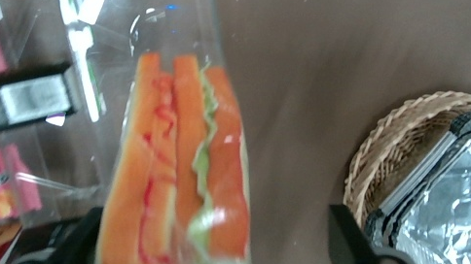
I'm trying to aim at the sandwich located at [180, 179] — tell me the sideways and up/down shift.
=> 0.6in to the left and 0.8in up
